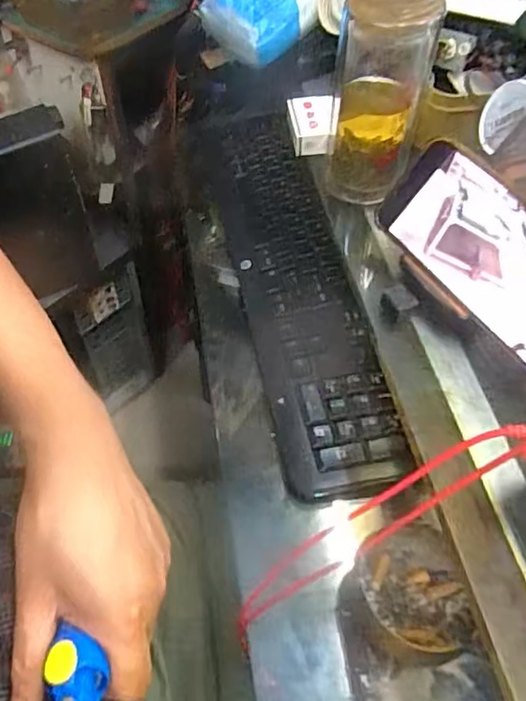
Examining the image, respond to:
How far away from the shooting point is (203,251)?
0.92 m

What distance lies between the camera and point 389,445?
0.51 m

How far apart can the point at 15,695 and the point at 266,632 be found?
0.607 ft

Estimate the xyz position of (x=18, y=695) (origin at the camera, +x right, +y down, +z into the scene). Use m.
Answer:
(-0.130, 0.172, 0.329)

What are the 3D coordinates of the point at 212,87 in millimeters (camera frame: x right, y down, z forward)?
(-65, -341, 709)

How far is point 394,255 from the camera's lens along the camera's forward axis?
45.6 centimetres

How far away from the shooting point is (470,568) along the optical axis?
368 millimetres

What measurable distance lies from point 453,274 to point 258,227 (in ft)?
0.87

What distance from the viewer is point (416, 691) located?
1.462 ft

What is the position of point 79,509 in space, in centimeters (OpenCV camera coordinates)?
(-10.5, 8.3, 33.9)

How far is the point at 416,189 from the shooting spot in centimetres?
43.2

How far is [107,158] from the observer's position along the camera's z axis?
77.9 centimetres

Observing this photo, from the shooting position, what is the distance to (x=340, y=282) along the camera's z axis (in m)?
0.58

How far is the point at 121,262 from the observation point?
0.96m

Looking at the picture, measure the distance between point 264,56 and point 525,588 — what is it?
1.508 feet
